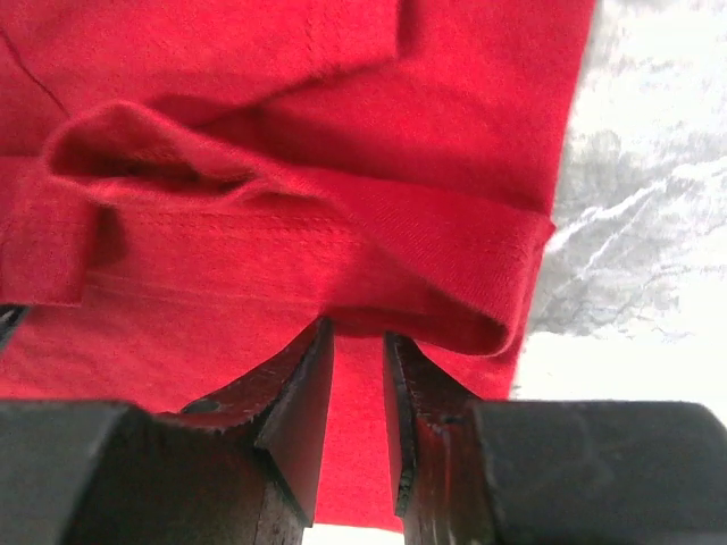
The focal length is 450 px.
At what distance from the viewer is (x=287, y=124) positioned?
129 mm

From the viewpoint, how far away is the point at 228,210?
137 millimetres

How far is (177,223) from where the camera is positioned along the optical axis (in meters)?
0.143

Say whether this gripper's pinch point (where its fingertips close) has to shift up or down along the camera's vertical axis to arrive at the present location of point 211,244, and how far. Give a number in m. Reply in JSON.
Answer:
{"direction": "up", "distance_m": 0.027}

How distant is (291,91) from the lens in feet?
0.403

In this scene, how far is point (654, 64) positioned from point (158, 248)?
0.506 ft

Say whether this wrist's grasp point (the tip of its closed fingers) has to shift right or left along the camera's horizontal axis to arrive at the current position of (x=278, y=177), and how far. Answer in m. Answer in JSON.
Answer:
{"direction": "left", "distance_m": 0.020}

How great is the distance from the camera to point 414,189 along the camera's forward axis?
0.128 meters

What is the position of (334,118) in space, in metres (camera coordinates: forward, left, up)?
(0.127, 0.011, 0.043)

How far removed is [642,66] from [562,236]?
4.9cm

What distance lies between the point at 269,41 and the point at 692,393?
175 mm

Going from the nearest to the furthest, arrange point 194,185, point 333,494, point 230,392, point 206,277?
point 230,392 < point 194,185 < point 206,277 < point 333,494

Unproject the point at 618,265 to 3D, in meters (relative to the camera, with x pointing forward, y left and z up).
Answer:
(0.137, -0.076, 0.002)

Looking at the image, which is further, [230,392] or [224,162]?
[224,162]

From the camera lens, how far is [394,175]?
13.2 cm

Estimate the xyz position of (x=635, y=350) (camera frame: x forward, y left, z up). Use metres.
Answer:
(0.150, -0.089, -0.027)

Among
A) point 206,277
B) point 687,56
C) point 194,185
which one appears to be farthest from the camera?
point 206,277

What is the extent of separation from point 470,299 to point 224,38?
0.092 metres

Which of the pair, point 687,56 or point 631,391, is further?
point 631,391

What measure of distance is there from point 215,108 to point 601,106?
0.104 meters

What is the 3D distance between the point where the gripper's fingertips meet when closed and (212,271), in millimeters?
52

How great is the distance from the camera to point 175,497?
4.6cm

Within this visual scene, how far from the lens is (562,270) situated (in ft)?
0.465

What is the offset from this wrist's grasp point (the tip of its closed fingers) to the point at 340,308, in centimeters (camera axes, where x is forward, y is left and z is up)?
(0.1, 0.6, 0.6)

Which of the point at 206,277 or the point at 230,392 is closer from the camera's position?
the point at 230,392

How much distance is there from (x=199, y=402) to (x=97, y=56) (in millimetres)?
102

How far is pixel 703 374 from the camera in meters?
0.150
